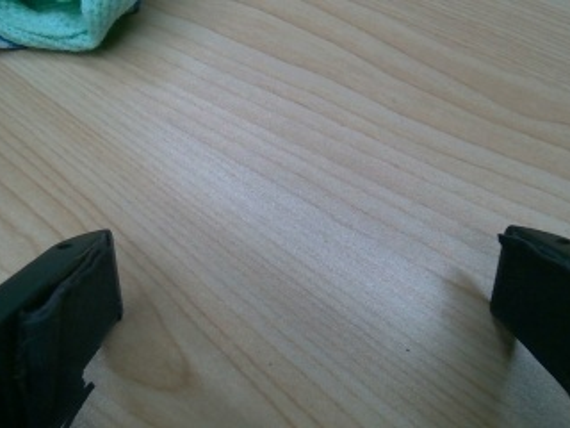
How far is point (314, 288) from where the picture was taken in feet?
0.321

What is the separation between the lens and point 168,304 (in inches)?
3.74

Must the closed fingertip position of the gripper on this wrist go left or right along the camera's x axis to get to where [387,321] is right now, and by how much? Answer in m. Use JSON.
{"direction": "right", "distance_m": 0.020}

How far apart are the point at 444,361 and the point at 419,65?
0.316ft

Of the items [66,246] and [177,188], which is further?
[177,188]

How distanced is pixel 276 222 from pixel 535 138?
8.4cm

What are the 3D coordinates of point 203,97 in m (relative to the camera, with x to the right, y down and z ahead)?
(-0.027, -0.038, 0.125)

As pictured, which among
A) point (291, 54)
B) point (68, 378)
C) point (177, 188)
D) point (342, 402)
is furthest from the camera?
point (291, 54)

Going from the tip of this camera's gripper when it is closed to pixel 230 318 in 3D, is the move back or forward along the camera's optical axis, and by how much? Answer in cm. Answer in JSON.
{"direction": "back", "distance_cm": 1.9}

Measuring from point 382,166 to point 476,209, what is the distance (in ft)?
0.093

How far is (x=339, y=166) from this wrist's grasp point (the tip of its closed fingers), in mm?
23

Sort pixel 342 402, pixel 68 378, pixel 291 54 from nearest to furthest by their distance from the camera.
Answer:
pixel 68 378 < pixel 342 402 < pixel 291 54

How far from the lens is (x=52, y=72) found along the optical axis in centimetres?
12.9

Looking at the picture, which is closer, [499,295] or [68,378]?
[68,378]

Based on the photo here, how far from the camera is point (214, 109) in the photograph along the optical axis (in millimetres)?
123

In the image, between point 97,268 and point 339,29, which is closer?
point 97,268

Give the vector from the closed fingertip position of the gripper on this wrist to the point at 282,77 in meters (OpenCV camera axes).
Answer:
(-0.006, -0.052, 0.018)

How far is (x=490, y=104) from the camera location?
127 mm

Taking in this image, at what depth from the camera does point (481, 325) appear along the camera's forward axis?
9.4 cm

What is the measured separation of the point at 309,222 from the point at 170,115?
57 mm

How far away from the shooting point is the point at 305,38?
0.457 feet

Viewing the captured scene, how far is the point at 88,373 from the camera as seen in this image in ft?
0.285

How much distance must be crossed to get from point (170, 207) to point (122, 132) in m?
0.032

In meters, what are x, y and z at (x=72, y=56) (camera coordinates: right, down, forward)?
(-0.075, -0.055, 0.133)

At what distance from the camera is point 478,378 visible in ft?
0.292

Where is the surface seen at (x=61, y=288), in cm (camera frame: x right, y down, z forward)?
(-3.6, 1.2, 6.0)
